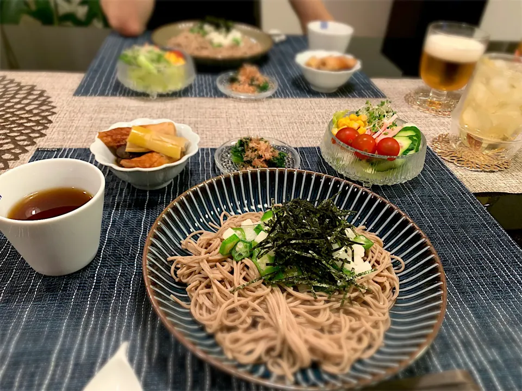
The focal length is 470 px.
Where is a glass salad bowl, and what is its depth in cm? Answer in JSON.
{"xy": [371, 162], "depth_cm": 52.8}
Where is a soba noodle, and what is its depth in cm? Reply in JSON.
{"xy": [283, 309], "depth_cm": 38.6}
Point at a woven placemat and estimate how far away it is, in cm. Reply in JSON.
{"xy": [207, 80], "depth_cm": 80.1}
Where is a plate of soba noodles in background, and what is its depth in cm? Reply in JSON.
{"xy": [215, 40], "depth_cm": 87.4}
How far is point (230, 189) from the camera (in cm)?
48.8
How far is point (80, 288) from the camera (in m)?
0.40
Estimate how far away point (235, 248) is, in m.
0.42
